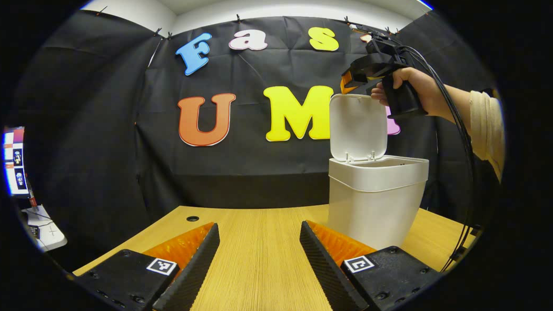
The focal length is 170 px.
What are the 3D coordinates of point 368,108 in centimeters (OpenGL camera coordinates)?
(25.2, 14.3, -39.2)

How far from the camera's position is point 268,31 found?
0.738 metres

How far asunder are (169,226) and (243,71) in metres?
0.824

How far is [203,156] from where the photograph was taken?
0.692m

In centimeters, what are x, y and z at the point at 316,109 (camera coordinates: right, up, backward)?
(18.7, 24.1, -73.8)

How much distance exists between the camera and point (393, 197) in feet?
0.772

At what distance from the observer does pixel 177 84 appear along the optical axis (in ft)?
2.183

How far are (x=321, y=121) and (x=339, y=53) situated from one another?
0.500 meters

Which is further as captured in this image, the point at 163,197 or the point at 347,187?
the point at 163,197

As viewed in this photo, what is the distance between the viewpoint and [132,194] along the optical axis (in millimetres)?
563

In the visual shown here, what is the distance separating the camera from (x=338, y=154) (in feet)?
1.344

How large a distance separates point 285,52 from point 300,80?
0.702 feet

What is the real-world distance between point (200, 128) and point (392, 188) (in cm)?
73.8

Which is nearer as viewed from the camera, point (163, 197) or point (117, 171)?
point (117, 171)

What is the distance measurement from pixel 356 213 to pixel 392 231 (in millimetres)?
110

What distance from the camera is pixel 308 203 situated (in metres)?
0.712

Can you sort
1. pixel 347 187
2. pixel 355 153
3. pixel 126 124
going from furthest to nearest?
pixel 126 124 → pixel 355 153 → pixel 347 187

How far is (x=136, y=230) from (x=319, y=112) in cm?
110.3

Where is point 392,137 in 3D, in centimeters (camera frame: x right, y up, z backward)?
(60.2, 10.3, -72.1)

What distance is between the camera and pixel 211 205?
693mm

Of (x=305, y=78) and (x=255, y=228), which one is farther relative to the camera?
(x=305, y=78)

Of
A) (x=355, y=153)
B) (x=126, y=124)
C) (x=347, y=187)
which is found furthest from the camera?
(x=126, y=124)

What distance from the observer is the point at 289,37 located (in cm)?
73.9
